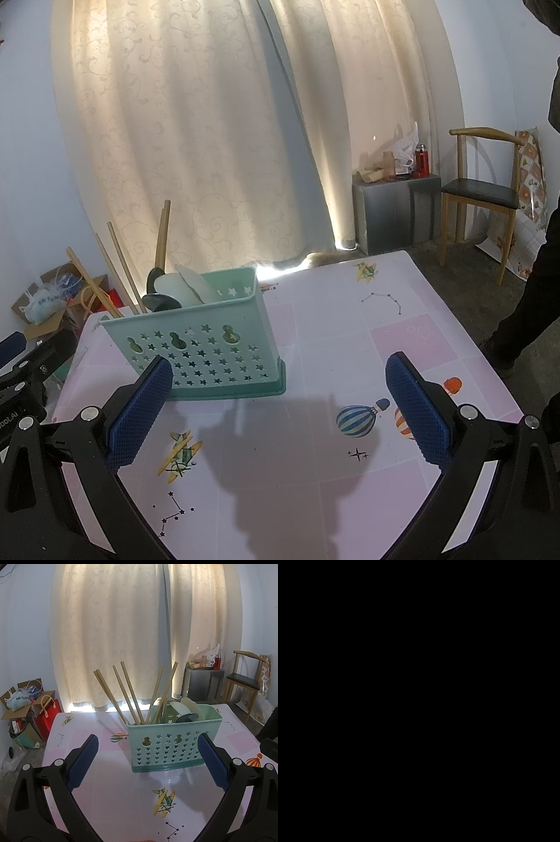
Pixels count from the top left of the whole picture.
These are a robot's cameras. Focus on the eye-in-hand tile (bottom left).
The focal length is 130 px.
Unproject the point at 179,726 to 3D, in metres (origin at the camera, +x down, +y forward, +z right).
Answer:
(0.044, 0.235, 0.075)

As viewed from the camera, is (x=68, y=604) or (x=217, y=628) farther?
(x=217, y=628)

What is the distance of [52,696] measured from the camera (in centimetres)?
109.2

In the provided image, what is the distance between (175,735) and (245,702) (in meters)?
1.81

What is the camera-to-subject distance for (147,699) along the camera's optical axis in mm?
1538

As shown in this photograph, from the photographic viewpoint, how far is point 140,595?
1.00 metres

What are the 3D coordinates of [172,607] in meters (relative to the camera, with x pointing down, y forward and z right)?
(-1.010, 1.091, 0.341)

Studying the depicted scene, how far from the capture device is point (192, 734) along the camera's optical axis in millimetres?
241

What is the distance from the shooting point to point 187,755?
27.0 cm

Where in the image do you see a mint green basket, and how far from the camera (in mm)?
(169, 743), 257 mm

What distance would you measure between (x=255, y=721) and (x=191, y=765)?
1.62 metres

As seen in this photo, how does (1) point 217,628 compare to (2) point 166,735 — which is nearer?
(2) point 166,735

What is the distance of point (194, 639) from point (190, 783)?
5.029ft

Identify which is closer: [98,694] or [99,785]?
[99,785]

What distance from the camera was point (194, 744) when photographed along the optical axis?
0.25 meters

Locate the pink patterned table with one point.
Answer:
[115,788]

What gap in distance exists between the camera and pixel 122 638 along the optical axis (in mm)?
1190

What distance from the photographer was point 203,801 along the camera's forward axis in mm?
201

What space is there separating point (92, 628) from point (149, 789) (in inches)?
53.50
